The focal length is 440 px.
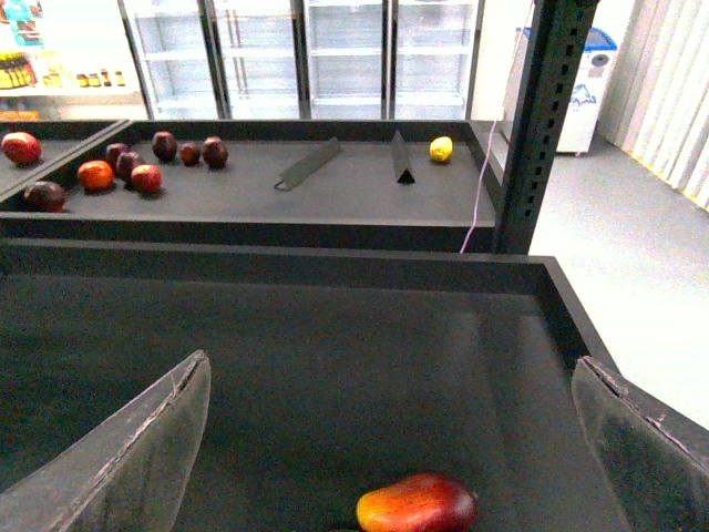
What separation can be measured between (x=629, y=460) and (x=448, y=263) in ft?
2.318

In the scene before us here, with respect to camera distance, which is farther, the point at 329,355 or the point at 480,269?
the point at 480,269

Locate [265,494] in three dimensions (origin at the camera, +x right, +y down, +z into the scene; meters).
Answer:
(-0.098, 0.246, 0.482)

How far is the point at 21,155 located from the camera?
53.52 inches

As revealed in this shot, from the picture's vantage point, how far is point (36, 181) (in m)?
1.085

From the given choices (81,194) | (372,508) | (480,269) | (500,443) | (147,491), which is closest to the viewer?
(147,491)

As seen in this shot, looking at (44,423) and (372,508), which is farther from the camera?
(44,423)

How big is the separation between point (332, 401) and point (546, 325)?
383mm

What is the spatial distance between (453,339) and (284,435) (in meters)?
0.305

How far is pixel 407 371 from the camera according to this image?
2.124 feet

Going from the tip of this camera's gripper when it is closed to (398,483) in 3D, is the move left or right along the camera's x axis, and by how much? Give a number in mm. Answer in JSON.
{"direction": "right", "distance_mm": 38}

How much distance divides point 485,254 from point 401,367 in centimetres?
27.7

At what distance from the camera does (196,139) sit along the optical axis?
154.2 centimetres

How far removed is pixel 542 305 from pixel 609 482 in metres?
0.721

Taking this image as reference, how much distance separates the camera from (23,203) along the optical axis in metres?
1.046

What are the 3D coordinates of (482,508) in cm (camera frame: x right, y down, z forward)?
(13.6, 25.2, 46.6)

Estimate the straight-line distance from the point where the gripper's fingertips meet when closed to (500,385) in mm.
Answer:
578

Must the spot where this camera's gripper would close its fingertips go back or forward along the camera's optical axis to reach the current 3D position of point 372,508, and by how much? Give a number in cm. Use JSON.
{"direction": "forward", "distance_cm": 34.3}

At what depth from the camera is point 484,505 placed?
46.7 centimetres

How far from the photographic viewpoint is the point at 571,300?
683mm

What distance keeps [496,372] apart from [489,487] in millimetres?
193

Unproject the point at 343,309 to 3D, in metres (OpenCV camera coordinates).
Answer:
(-0.019, 0.067, 0.769)

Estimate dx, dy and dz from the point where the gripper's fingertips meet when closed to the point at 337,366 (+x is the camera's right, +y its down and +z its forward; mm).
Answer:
(-34, 118, 555)

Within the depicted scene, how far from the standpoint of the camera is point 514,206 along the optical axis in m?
0.756

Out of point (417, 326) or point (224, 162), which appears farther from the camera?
point (224, 162)

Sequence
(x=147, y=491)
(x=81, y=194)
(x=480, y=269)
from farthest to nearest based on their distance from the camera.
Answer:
(x=81, y=194) → (x=480, y=269) → (x=147, y=491)

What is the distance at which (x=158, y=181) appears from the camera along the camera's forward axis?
1.173 m
